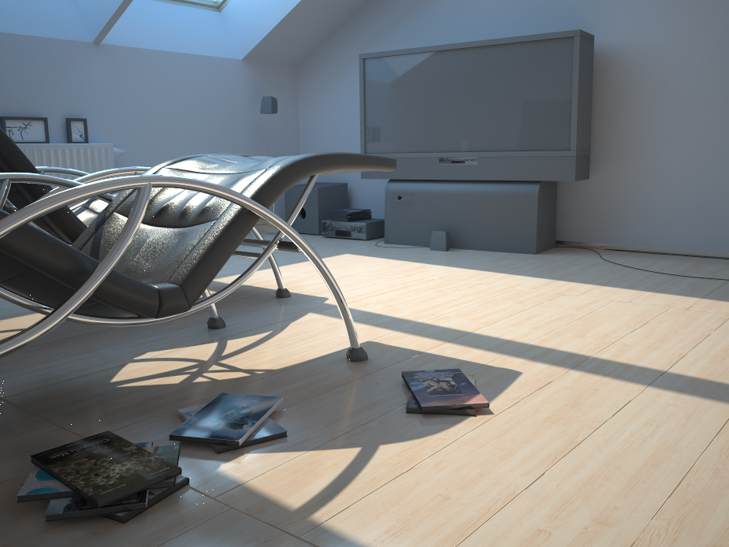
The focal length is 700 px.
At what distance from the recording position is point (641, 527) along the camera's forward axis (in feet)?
4.42

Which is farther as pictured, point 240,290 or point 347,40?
point 347,40

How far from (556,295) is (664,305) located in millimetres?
486

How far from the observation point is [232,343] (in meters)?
2.67

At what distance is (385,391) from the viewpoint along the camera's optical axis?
6.95ft

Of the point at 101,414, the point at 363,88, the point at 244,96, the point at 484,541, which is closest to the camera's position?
the point at 484,541

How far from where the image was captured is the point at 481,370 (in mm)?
2306

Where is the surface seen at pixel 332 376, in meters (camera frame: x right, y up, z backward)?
(-0.10, -0.33, -2.26)

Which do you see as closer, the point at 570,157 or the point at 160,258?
the point at 160,258

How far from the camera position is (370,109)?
536cm

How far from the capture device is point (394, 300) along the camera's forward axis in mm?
3377

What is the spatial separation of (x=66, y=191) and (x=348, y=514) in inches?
36.8

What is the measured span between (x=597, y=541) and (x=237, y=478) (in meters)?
0.76

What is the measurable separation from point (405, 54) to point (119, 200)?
3236 mm

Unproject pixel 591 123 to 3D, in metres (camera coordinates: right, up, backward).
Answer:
(1.57, 1.04, -4.85)

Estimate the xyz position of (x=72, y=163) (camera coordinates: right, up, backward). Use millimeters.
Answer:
(-1995, 752, -4746)

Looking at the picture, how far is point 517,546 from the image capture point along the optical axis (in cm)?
129

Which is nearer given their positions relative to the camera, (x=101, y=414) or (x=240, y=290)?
(x=101, y=414)

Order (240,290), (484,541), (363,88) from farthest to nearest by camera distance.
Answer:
(363,88), (240,290), (484,541)

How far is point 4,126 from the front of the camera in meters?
4.43

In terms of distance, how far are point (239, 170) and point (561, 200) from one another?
10.8 ft

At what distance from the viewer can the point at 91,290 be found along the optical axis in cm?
162

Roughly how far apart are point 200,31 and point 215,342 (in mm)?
3885
